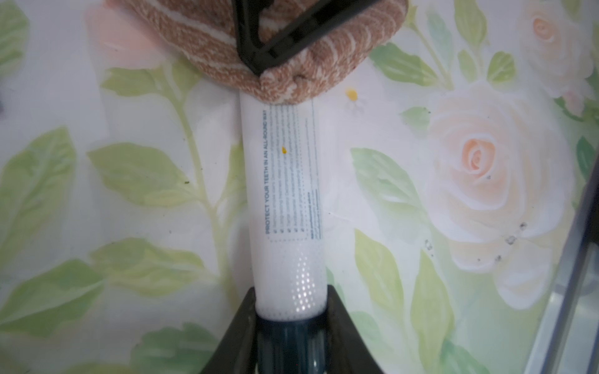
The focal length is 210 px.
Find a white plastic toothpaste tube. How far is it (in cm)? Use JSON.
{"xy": [279, 127], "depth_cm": 10.0}
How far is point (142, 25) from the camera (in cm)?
11.1
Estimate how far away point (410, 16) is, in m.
0.15
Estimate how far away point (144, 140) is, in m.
0.10
